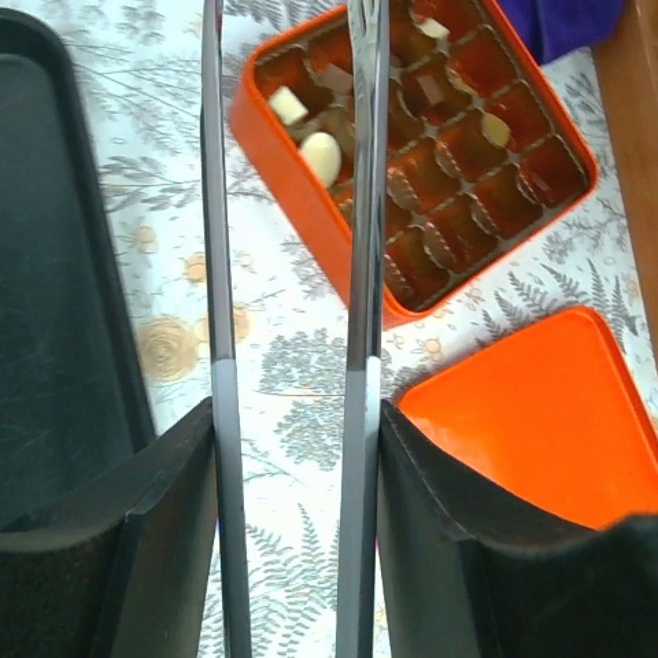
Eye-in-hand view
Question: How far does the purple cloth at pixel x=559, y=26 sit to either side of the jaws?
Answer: right: 19 cm

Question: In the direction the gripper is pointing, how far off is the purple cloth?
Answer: about 38 cm

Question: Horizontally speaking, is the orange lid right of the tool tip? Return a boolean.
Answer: true

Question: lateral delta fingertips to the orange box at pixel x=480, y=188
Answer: right: 11 cm

